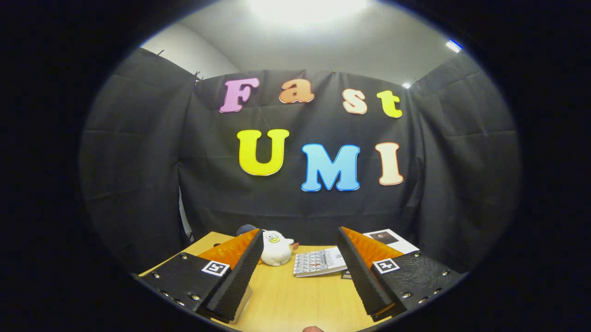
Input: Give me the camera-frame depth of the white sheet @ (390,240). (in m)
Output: 0.526 meters
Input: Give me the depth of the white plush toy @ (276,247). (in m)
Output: 0.572 meters
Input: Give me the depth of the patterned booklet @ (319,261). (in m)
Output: 0.529 meters
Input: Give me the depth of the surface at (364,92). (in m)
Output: 0.896 meters
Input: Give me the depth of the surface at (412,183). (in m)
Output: 0.842 meters
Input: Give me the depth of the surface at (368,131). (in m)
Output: 0.887 meters
